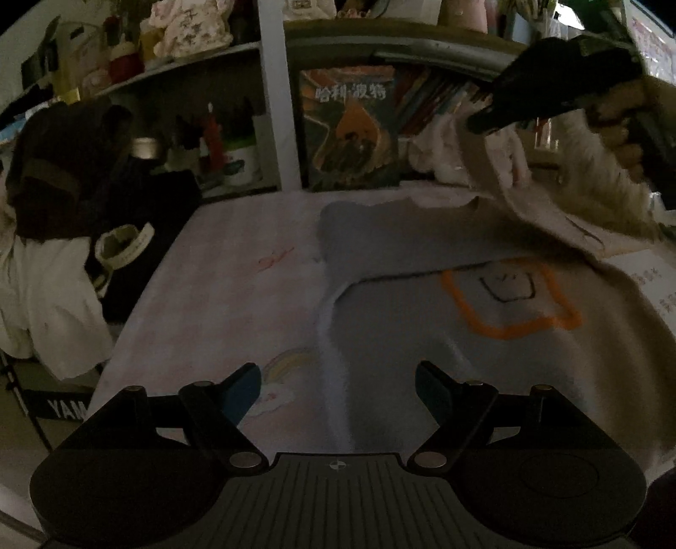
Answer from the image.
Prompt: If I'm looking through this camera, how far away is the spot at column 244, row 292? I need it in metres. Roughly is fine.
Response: 0.33 metres

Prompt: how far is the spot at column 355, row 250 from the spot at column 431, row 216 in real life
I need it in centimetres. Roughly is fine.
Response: 13 centimetres

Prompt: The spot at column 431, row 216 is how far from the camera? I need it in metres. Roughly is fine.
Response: 0.41 metres

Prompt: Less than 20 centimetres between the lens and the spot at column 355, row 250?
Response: no

